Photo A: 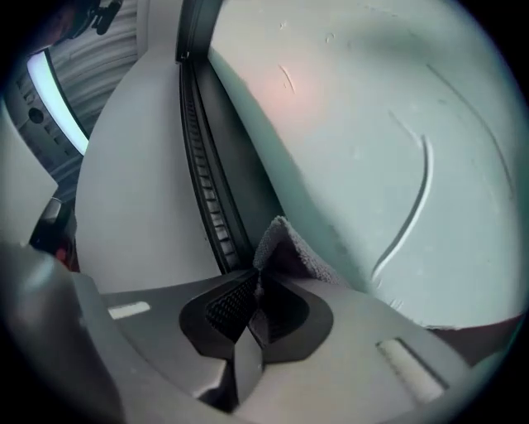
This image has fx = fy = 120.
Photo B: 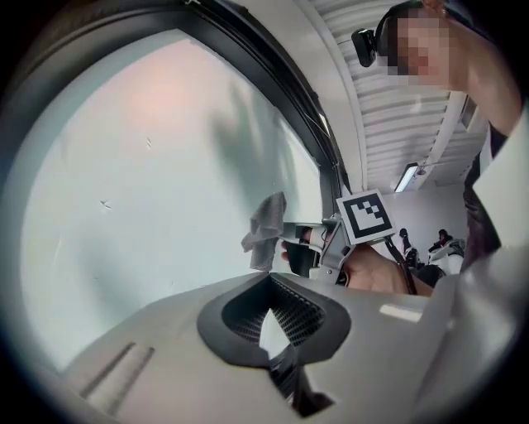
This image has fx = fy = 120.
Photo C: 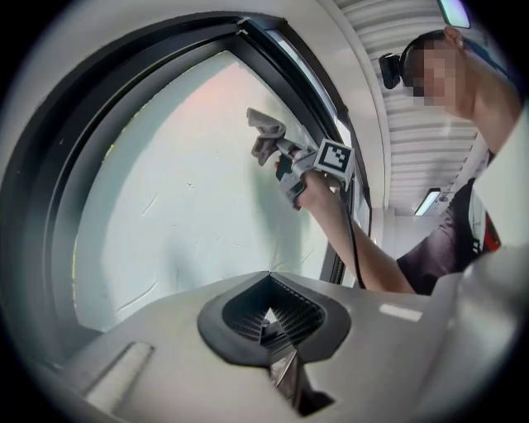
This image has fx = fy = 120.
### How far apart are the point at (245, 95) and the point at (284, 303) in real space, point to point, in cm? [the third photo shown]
approx 42.7 centimeters

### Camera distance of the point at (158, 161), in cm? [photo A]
That's 21.5 centimeters.

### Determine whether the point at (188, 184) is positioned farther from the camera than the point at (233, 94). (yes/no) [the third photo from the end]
yes

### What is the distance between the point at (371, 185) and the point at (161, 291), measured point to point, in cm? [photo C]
Looks like 279.6 centimeters.

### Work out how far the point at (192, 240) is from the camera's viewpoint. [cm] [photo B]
13.8 centimeters from the camera.

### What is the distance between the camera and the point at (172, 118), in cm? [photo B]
The camera is 12.4 centimeters from the point at (172, 118).

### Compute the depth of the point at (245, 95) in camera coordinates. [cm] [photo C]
Approximately 26.2 centimeters.

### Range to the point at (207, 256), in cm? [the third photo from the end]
I'd say 20.7 centimeters.

